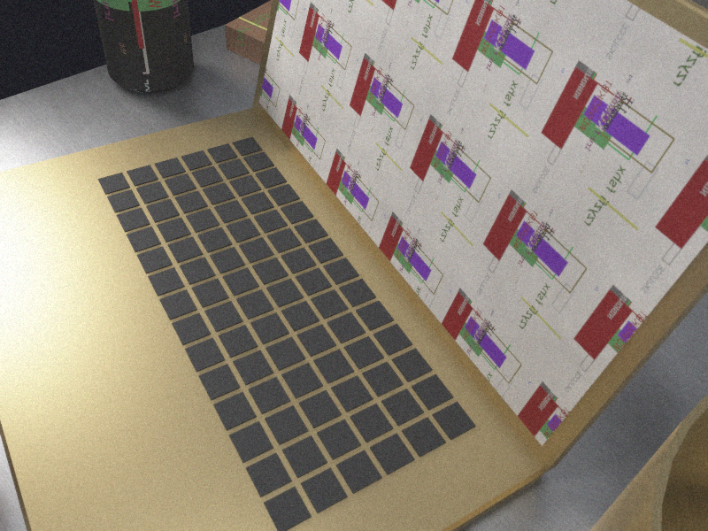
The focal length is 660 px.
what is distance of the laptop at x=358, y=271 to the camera 40.0 centimetres
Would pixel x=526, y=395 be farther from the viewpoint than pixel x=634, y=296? yes
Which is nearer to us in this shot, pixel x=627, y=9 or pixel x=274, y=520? pixel x=627, y=9
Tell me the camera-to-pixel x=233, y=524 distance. 29.1 centimetres
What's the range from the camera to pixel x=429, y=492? 31.0 centimetres
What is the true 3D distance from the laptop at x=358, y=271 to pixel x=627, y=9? 20.8 centimetres
